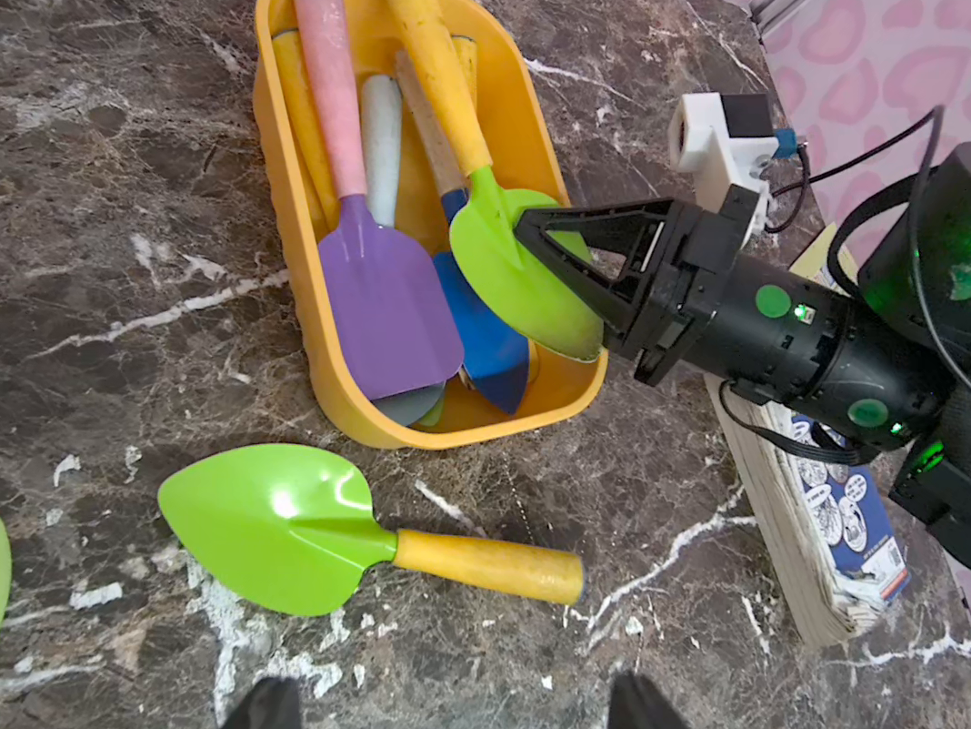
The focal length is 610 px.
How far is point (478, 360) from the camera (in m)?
0.347
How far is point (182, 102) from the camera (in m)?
0.331
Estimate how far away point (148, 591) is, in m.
0.260
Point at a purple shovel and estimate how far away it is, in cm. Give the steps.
Position in the image: (385, 297)
Edge pixels: (302, 50), (415, 389)
Span in pixels = sqrt((415 - 302)^2 + (389 - 50)^2) = 357 px
True span: about 17.2 cm
Distance from the camera = focal length * true span / span in pixels = 610 * 17.2 / 357 = 29.4 cm
